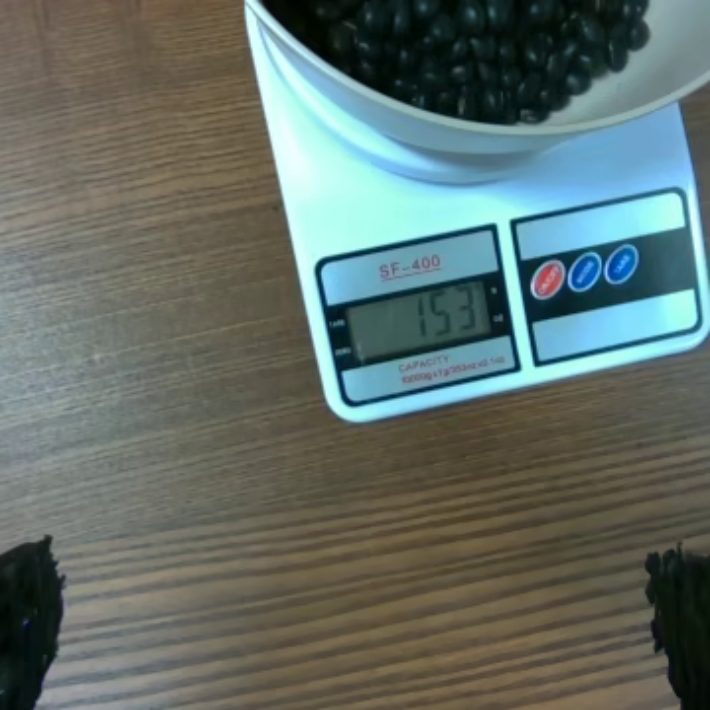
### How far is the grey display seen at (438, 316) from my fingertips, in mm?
It measures 151 mm.

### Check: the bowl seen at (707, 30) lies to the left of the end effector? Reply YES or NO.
NO

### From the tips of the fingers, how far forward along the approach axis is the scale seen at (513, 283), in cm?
About 15.4 cm along the axis.

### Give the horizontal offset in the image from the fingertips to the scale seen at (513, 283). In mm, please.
Maybe 52 mm right.

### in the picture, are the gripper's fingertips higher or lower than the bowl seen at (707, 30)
In the picture, the gripper's fingertips appear lower than the bowl seen at (707, 30).

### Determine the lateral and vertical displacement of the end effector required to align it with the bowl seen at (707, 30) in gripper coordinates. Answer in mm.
The gripper should go 95 mm right and 76 mm up.

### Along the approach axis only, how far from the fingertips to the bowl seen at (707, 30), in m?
0.132 m or so.

